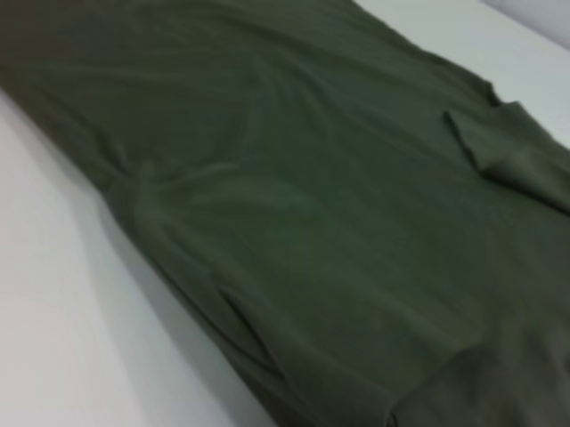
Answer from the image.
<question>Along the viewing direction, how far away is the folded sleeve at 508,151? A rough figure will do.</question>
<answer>48cm.</answer>
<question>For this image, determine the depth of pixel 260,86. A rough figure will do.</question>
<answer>47cm.</answer>
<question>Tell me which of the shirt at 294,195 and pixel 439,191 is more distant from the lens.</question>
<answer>Pixel 439,191.</answer>
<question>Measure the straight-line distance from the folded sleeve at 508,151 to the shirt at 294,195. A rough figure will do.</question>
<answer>23cm.</answer>
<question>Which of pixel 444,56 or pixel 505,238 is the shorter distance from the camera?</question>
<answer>Pixel 505,238.</answer>
